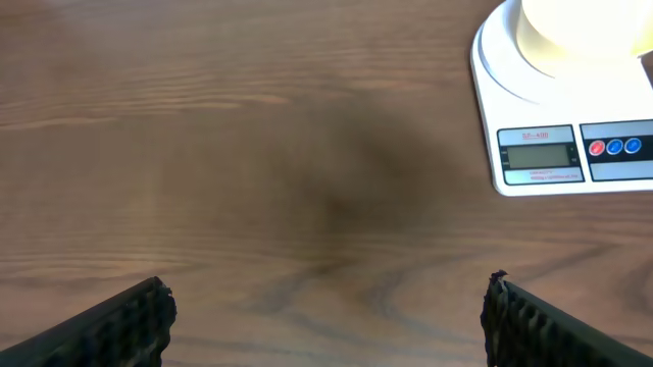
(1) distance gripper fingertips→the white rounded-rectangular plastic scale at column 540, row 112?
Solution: Roughly 0.310 meters.
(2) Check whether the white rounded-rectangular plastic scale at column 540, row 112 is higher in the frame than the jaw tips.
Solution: Yes.
